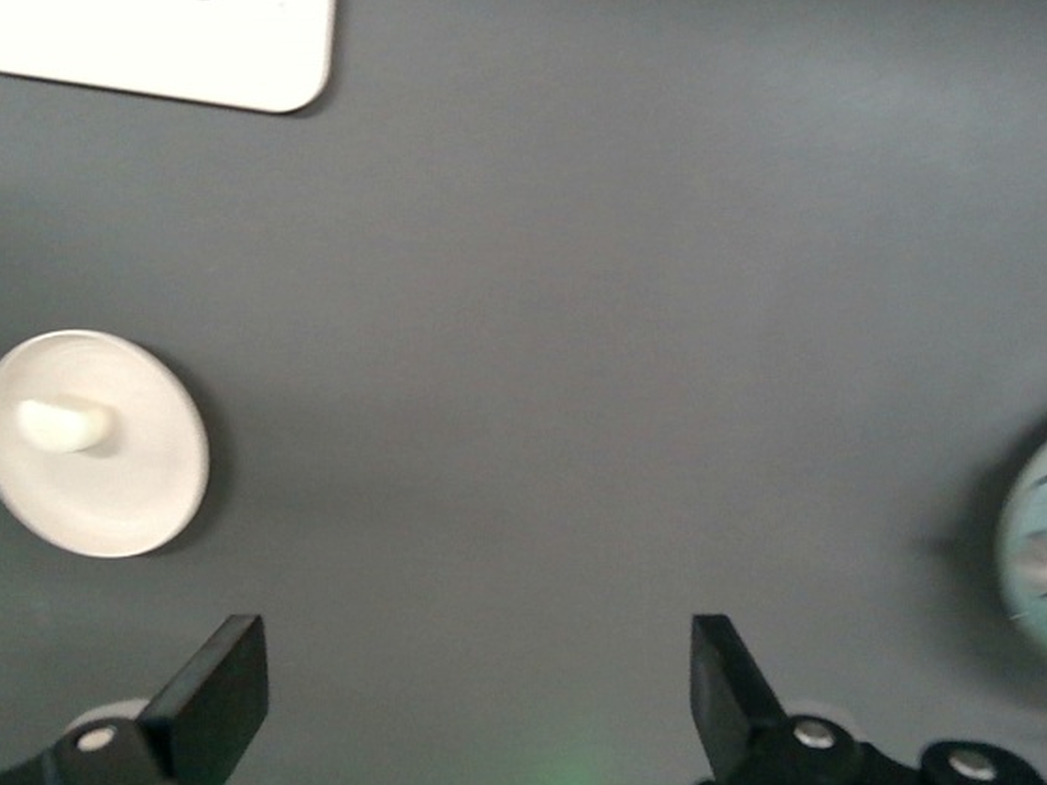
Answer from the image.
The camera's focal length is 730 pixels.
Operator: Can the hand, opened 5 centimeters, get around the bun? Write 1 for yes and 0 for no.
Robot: 1
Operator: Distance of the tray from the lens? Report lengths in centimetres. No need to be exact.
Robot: 54
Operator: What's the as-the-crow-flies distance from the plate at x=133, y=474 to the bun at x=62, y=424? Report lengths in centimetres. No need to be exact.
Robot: 7
